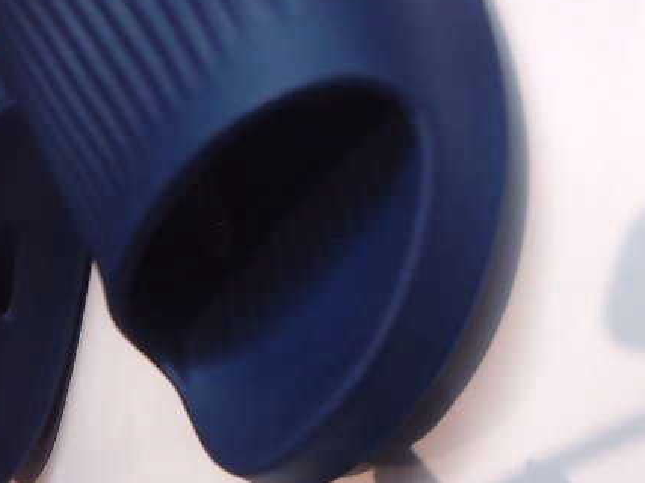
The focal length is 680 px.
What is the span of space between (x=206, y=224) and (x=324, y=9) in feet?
0.23

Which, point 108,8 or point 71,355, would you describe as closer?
point 108,8

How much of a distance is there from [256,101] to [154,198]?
0.03 metres

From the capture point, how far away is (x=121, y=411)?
0.25 meters

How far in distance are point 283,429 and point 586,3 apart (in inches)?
3.91

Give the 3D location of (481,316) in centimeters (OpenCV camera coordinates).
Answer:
(3.2, 1.5, 13.5)

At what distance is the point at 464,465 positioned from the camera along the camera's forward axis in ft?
0.44

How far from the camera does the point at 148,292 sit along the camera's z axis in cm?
16.4

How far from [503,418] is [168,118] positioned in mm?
85

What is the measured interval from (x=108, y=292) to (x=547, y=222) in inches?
3.78

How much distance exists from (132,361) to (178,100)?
0.469 ft

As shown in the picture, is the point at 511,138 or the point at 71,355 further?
the point at 71,355

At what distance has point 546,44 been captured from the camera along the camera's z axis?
0.440ft

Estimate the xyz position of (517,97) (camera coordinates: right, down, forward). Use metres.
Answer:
(0.039, -0.029, 0.137)

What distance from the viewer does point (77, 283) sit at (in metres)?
0.27

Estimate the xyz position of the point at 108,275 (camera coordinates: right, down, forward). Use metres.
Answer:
(-0.047, 0.008, 0.153)

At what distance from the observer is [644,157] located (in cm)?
11.5

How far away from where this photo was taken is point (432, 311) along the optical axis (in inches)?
4.73

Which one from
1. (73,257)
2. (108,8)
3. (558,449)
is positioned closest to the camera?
(558,449)

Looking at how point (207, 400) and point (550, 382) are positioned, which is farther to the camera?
point (207, 400)

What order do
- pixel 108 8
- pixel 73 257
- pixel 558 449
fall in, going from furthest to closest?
pixel 73 257, pixel 108 8, pixel 558 449

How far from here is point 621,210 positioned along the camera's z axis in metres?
0.12

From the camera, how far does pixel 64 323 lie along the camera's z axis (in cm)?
28.1
